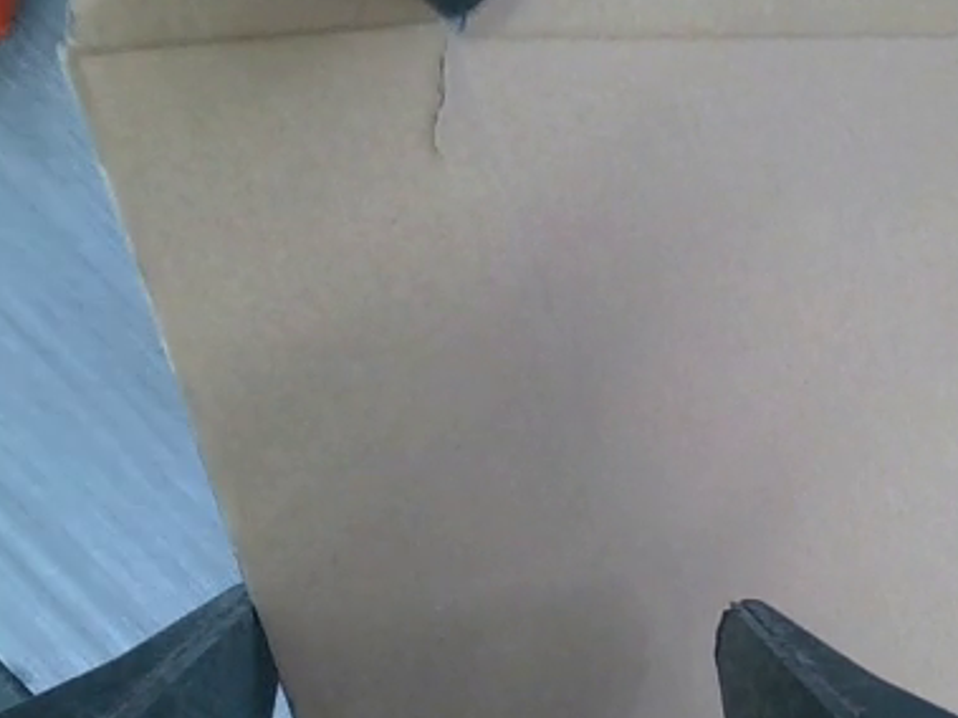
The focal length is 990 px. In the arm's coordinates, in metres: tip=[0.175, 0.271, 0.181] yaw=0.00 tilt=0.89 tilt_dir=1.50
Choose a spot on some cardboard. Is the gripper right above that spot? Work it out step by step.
Cardboard: pixel (607, 312)
Going straight down, the gripper lands at: (494, 611)
Gap right in the picture ≈ 0.020 m
Gap up in the picture ≈ 0.050 m
Picture right, in the arm's axes = (cos(yaw), sin(yaw)) = (cos(0.00), sin(0.00)) = (1.000, 0.000)
Picture up, in the arm's axes = (-sin(yaw), cos(yaw)) = (0.000, 1.000)
Move = gap right × picture right + gap up × picture up = 0.020 × (1.000, 0.000) + 0.050 × (0.000, 1.000) = (0.020, 0.050) m
New position = tip + move = (0.175, 0.271) + (0.020, 0.050) = (0.195, 0.321) m
Length of the move = √(0.020² + 0.050²) = 0.054 m
Lined up (within 0.02 m)? 0.054 ≥ 0.02, so no
